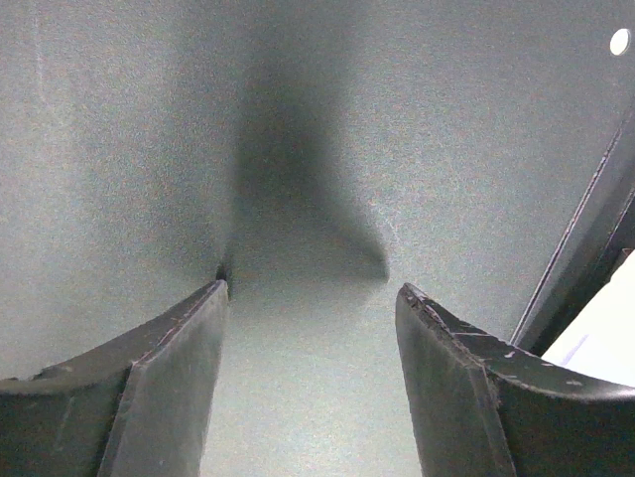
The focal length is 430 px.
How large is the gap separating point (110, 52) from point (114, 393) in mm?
99

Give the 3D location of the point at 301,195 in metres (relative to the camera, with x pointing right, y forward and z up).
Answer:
(-0.006, 0.146, 0.015)

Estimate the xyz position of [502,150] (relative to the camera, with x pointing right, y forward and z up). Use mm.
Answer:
(65, 151, 31)

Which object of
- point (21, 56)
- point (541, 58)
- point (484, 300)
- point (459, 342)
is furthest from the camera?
point (484, 300)

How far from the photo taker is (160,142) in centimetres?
13.2

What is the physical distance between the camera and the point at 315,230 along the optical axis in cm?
15.1

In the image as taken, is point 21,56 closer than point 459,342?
No

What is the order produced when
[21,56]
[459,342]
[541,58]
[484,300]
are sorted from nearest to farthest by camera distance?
[459,342] < [21,56] < [541,58] < [484,300]

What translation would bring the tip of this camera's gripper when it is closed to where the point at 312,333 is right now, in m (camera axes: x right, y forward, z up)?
(0.001, 0.017, -0.017)

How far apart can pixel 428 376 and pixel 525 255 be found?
0.086 meters

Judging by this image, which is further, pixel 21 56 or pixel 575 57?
pixel 575 57

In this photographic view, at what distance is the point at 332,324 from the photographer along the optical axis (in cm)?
16.6

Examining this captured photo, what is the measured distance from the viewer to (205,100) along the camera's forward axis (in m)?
0.130

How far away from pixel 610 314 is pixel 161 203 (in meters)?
0.185

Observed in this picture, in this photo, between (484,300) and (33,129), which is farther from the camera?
(484,300)

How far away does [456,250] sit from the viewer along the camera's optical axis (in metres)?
0.163

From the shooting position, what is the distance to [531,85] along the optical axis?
0.144 m

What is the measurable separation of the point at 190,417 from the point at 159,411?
0.023 m

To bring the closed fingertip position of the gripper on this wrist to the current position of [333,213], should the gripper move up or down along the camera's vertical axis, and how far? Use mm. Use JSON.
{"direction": "up", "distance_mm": 28}

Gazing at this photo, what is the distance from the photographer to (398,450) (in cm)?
19.7

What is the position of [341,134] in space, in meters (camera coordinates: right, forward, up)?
(0.008, 0.140, 0.034)

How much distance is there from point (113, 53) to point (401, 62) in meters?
0.086

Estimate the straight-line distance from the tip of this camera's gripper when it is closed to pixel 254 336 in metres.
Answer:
0.031

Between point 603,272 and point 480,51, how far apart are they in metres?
0.106

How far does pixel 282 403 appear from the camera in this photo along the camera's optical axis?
177 millimetres

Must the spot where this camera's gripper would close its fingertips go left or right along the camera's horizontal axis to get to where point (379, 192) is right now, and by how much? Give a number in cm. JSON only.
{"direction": "right", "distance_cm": 2.5}

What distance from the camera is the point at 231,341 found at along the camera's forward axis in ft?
0.532
